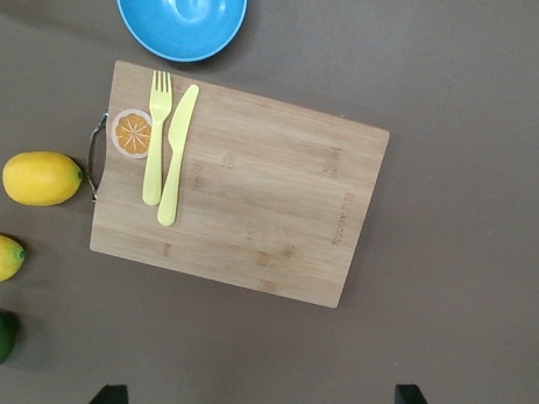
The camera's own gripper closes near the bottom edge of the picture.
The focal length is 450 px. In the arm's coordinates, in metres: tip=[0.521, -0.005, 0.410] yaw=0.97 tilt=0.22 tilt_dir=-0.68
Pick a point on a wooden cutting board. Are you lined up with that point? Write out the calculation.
Wooden cutting board: pixel (278, 175)
Where the gripper would land: (287, 174)
Gap right in the image ~ -0.012 m
Gap up in the image ~ -0.001 m
Image right, in the arm's axes = (cos(yaw), sin(yaw)) = (cos(0.97), sin(0.97)) = (0.565, 0.825)
Image up, in the arm's axes = (-sin(yaw), cos(yaw)) = (-0.825, 0.565)
Move = gap right * image right + gap up * image up = -0.012 * (0.565, 0.825) + (-0.001) * (-0.825, 0.565) = (-0.006, -0.010) m
New position = tip + move = (0.521, -0.005) + (-0.006, -0.010) = (0.515, -0.015) m
Distance to move = sqrt((-0.006)**2 + (-0.010)**2) = 0.012 m
Lined up (within 0.02 m)? 0.012 < 0.02, so yes
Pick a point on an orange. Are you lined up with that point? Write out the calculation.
Orange: pixel (130, 126)
Where the gripper would land: (287, 174)
Gap right in the image ~ -0.184 m
Gap up in the image ~ 0.062 m
Image right, in the arm's axes = (cos(yaw), sin(yaw)) = (cos(0.97), sin(0.97)) = (0.565, 0.825)
Image up, in the arm's axes = (-sin(yaw), cos(yaw)) = (-0.825, 0.565)
Move = gap right * image right + gap up * image up = -0.184 * (0.565, 0.825) + 0.062 * (-0.825, 0.565) = (-0.155, -0.117) m
New position = tip + move = (0.521, -0.005) + (-0.155, -0.117) = (0.366, -0.122) m
Distance to move = sqrt((-0.155)**2 + (-0.117)**2) = 0.194 m
Lined up (within 0.02 m)? 0.194 >= 0.02, so no
